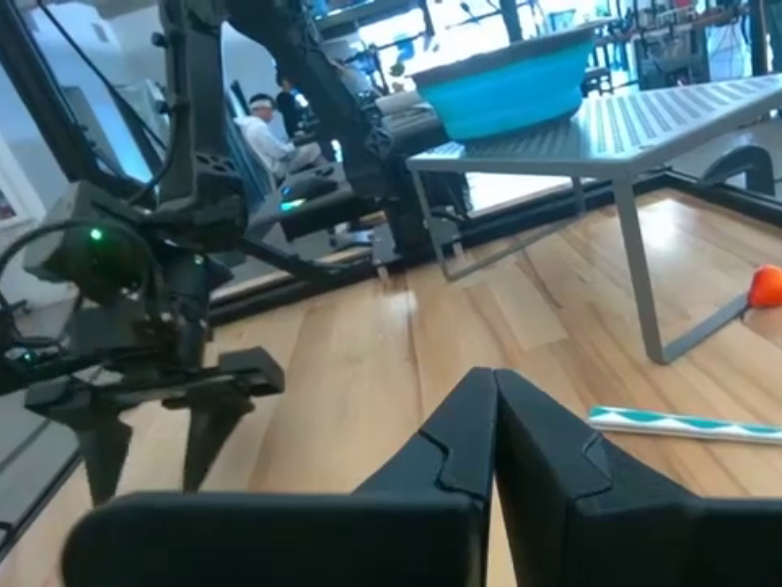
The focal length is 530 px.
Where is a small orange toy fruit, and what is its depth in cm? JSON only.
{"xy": [771, 291], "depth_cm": 40.4}
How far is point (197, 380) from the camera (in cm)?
39.9
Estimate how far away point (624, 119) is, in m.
0.442
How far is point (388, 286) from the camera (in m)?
0.695
